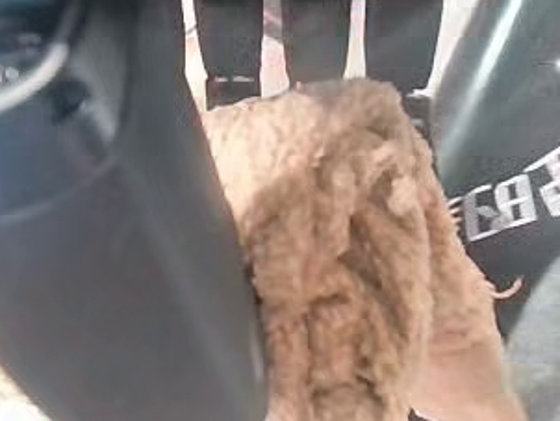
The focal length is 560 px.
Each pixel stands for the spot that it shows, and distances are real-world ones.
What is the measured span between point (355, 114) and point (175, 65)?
0.118 ft

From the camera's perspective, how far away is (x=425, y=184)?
0.09 metres

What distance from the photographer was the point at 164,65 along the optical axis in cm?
5.7

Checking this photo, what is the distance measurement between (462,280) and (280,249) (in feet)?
0.12

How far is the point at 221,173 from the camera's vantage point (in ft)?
0.27

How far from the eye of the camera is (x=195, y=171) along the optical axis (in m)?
0.06

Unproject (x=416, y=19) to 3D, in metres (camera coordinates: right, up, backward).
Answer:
(0.026, 0.037, -0.105)

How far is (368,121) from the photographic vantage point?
3.36 inches

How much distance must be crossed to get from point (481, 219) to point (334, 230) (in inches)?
5.88

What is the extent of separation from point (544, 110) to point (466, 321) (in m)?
0.14

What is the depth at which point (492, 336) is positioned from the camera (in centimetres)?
10.7

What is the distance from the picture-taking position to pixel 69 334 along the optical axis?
62mm

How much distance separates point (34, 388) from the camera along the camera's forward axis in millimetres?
67

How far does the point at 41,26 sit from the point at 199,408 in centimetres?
5.0

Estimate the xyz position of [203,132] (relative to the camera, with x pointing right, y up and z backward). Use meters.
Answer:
(-0.009, 0.009, -0.065)

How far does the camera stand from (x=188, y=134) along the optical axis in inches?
2.40

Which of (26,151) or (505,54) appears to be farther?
(505,54)

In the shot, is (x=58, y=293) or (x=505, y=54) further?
(x=505, y=54)

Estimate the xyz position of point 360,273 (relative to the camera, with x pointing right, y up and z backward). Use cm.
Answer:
(1.1, -0.9, -8.0)

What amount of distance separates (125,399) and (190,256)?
22 millimetres
